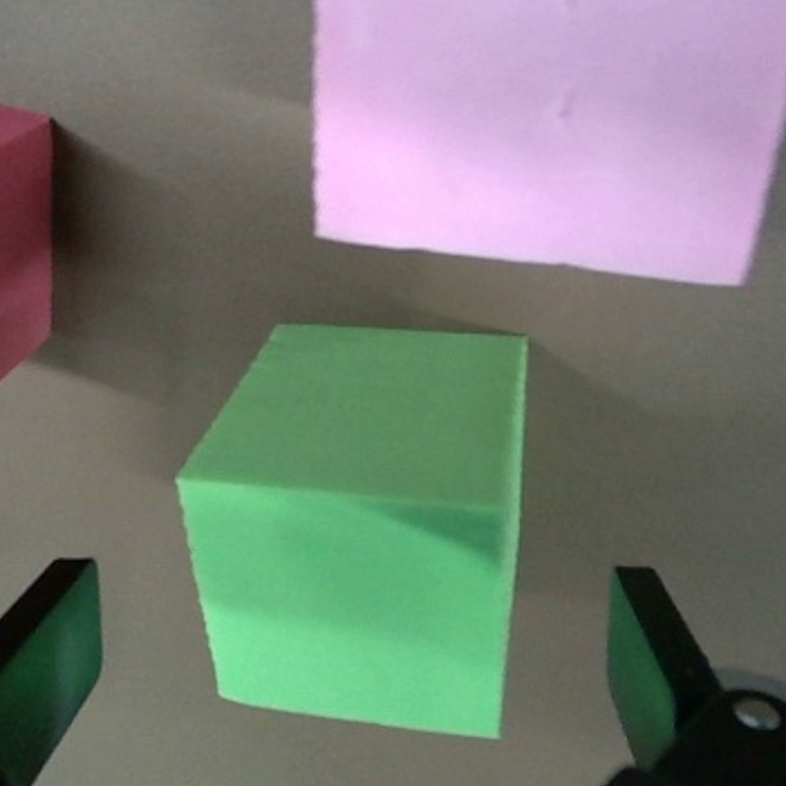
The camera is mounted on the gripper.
Which has fewer pixel columns between it and the image's left edge: the green block located at 359,551 or the pink block located at 569,48?
A) the pink block
B) the green block

B

If the picture were rotated 90 degrees clockwise, would the green block located at 359,551 appear below or above the pink block located at 569,48?
A) below
B) above

B

